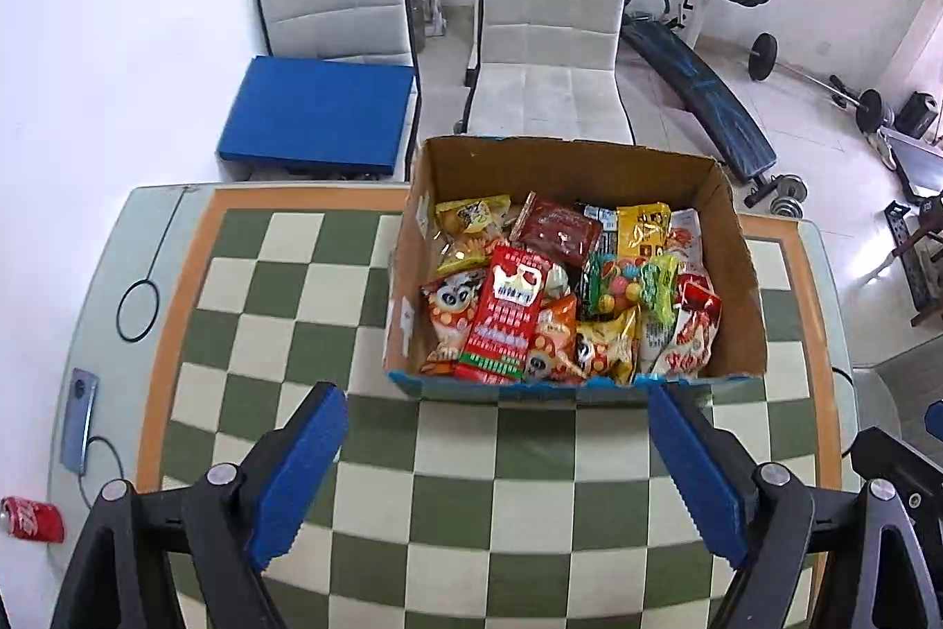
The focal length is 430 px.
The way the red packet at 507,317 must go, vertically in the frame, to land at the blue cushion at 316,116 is up.
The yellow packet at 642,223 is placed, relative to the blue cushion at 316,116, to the right in this shot.
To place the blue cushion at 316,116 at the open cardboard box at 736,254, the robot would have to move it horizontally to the right in the image.
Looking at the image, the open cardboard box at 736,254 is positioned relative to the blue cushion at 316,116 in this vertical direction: down.
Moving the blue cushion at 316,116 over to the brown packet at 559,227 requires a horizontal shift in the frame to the right.
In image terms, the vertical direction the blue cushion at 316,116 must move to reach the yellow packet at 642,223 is down.
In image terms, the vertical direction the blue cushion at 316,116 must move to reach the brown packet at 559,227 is down.
